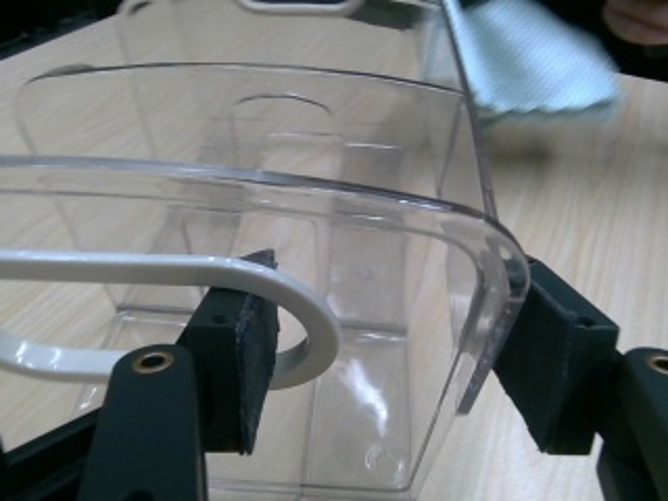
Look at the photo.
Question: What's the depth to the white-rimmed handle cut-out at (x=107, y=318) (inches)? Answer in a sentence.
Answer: The white-rimmed handle cut-out at (x=107, y=318) sits 9.0 inches from the camera.

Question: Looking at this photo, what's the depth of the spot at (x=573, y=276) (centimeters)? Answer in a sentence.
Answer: The spot at (x=573, y=276) has a depth from the camera of 24.7 centimeters.

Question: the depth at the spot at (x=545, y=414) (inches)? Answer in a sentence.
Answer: Measured from the camera, the spot at (x=545, y=414) is 2.9 inches away.

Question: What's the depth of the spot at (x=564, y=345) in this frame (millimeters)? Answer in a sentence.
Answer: Along the camera's viewing axis, the spot at (x=564, y=345) is 68 millimeters out.

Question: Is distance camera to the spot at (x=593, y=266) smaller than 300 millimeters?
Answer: yes

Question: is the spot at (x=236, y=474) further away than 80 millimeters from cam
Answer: yes

